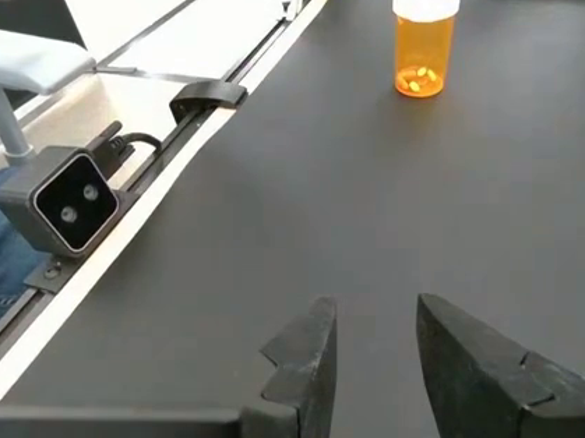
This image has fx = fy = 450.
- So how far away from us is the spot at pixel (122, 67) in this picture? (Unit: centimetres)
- ~226.1 cm.
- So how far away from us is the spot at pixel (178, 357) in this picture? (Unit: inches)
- ~8.5 in.
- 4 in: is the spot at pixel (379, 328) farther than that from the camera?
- Yes.
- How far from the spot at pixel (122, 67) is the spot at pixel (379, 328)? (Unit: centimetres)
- ~235.0 cm.
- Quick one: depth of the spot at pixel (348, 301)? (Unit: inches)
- ~8.8 in.
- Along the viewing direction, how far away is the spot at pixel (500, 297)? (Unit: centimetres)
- ~21.3 cm.
